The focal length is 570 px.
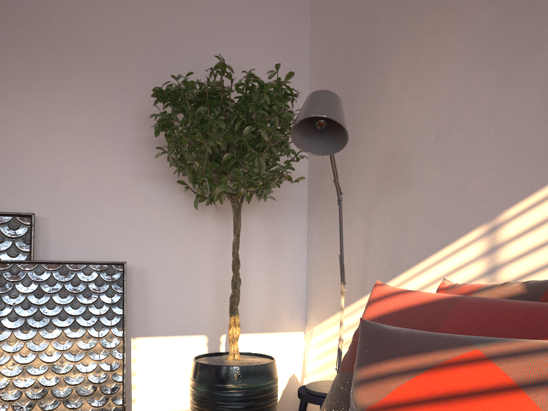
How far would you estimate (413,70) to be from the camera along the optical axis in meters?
2.49

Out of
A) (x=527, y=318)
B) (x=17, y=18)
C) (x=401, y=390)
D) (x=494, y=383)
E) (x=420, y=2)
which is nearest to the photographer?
(x=494, y=383)

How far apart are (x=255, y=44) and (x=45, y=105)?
3.98 ft

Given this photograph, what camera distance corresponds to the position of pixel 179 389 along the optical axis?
3014 mm

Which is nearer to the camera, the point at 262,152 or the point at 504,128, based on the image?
the point at 504,128

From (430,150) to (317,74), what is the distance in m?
1.22

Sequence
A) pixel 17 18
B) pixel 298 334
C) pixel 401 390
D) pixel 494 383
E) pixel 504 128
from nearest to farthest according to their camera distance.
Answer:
pixel 494 383
pixel 401 390
pixel 504 128
pixel 17 18
pixel 298 334

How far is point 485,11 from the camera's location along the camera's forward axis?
2.10 meters

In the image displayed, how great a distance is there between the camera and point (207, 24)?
10.7 ft

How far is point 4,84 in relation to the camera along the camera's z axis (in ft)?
9.30

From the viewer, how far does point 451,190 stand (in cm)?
220

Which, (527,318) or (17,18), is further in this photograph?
(17,18)

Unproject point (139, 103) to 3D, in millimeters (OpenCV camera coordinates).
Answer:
(-713, -537, 3076)

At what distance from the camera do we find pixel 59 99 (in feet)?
9.59

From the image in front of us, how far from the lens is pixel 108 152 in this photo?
2.99m

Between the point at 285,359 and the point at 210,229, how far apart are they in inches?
34.7

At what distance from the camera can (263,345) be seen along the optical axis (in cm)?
322

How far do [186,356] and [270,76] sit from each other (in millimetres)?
1531

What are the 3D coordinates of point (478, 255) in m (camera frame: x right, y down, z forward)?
(0.73, 0.18, 2.04)

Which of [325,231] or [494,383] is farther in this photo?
[325,231]

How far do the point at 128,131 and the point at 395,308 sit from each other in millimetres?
1989

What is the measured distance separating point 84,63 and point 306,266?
1638 mm

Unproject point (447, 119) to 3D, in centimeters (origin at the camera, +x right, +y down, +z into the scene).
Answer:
(68, -33, 225)
